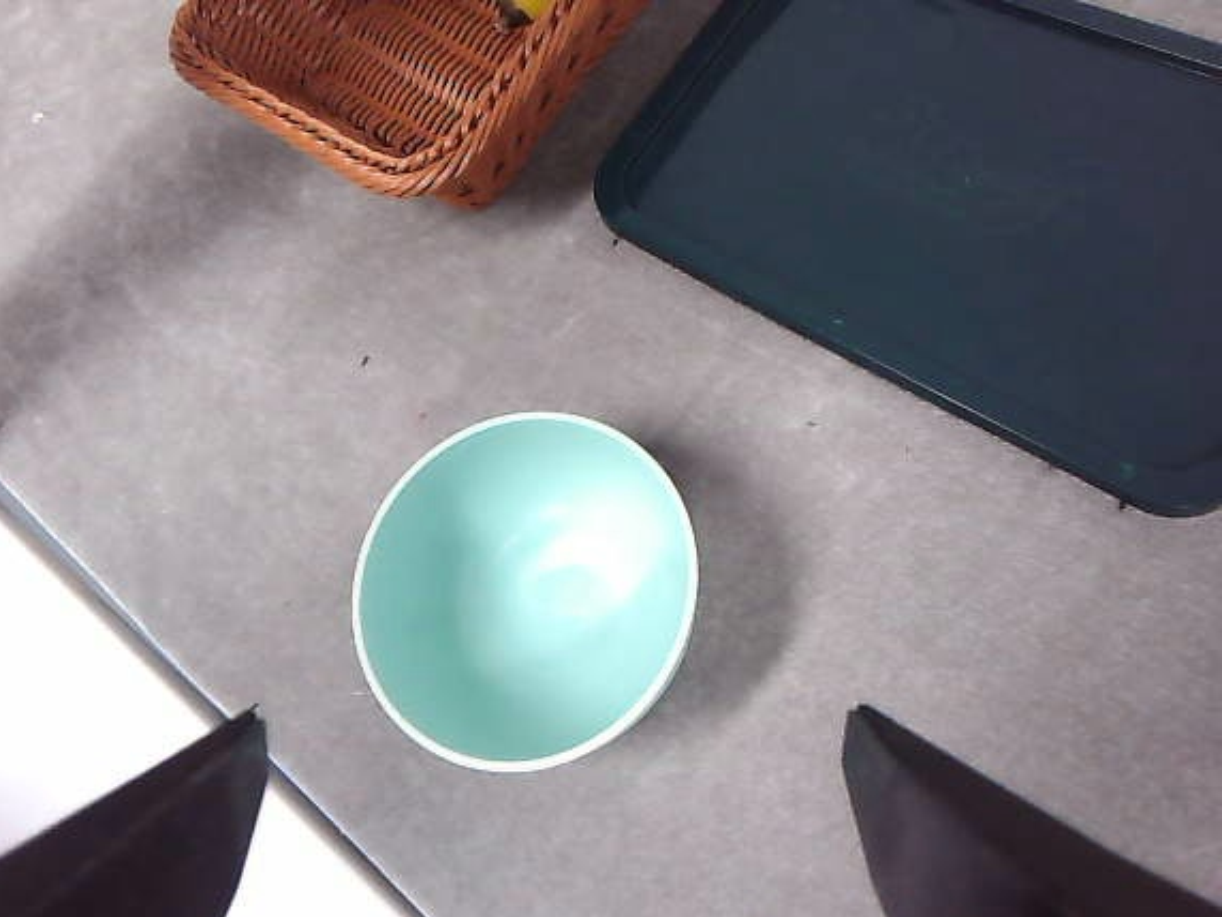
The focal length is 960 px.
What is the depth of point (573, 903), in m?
0.329
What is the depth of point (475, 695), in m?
0.334
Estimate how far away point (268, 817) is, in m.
0.375
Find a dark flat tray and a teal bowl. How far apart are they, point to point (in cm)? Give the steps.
Dark flat tray: pixel (947, 212), depth ~ 36.0 cm
Teal bowl: pixel (524, 593), depth ~ 36.2 cm
Gap across the image ~ 21.2 cm
Depth gap = 36.2 - 36.0 = 0.2 cm
Total distance = sqrt(gap across the image**2 + depth gap**2) = sqrt(21.2**2 + 0.2**2) = 21.2 cm
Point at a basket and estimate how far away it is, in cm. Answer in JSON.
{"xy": [402, 78], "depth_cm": 46.4}
